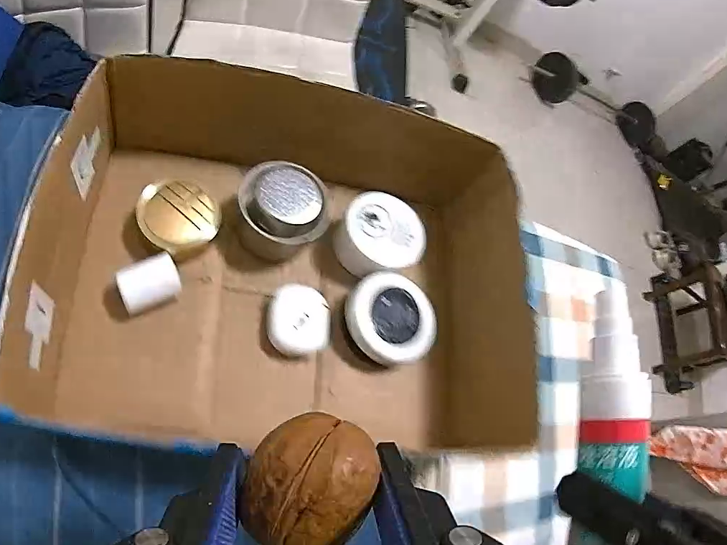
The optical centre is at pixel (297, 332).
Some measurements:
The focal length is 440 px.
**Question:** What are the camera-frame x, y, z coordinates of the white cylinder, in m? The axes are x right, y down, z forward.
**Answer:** (-0.104, -0.036, 0.287)

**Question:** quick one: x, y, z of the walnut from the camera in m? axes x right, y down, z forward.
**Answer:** (0.002, 0.035, 0.092)

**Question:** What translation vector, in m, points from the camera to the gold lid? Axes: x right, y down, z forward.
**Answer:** (-0.088, -0.088, 0.305)

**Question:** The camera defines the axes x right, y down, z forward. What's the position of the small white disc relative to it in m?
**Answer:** (-0.001, -0.011, 0.318)

